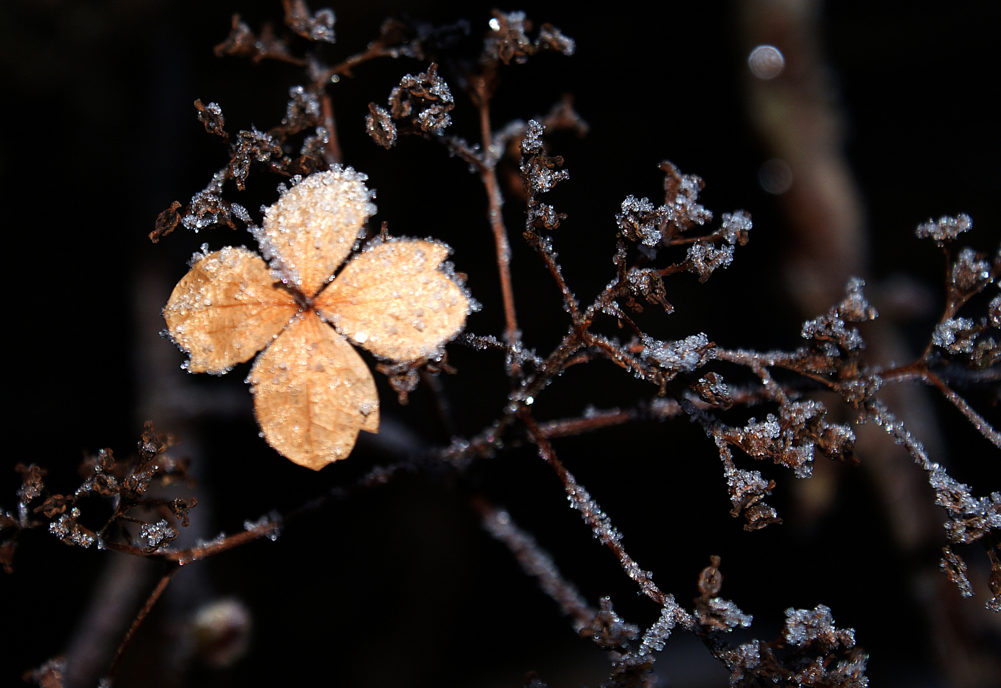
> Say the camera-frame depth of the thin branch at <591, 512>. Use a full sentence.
In camera coordinates, the thin branch at <591, 512> has a depth of 7.1 centimetres.
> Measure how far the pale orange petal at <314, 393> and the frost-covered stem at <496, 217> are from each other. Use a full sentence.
From the pale orange petal at <314, 393> to the frost-covered stem at <496, 217> it is 2.8 centimetres.
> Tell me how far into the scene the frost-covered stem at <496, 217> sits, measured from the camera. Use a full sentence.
The estimated depth of the frost-covered stem at <496, 217> from the camera is 8.0 centimetres.
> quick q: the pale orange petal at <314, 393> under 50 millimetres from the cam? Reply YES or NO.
NO
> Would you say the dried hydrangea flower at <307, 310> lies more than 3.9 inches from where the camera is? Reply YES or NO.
NO
